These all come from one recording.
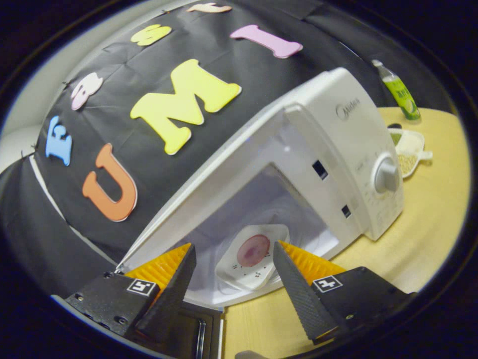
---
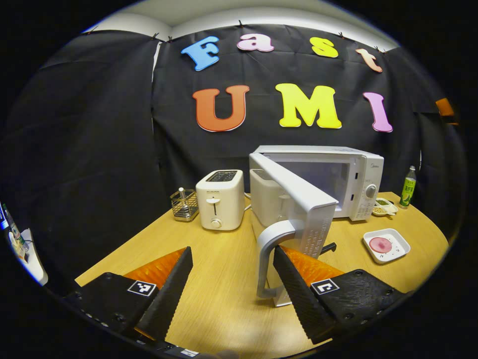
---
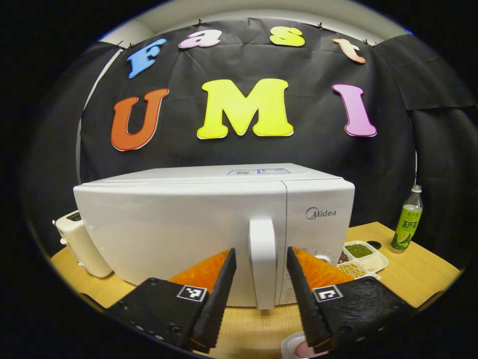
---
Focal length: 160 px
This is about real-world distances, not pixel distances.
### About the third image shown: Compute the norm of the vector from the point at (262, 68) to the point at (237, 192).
64.2cm or so.

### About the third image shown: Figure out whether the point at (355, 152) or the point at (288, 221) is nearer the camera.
The point at (288, 221) is closer.

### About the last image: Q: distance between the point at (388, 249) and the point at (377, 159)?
Estimated: 42.4cm.

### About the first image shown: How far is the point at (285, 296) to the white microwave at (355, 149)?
approx 26.7cm

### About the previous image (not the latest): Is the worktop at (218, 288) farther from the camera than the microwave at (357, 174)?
No.

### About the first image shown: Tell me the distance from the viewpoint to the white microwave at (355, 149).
Depth: 10.5cm.

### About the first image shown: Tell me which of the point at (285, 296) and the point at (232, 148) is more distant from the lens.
The point at (285, 296), I'd say.

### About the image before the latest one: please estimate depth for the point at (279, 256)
It's roughly 12.1cm from the lens.

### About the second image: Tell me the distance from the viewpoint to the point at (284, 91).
The camera is 68.0cm from the point at (284, 91).

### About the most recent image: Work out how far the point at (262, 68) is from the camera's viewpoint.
It's about 49.6cm away.

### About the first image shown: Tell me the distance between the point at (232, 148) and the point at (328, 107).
It comes to 8.5cm.

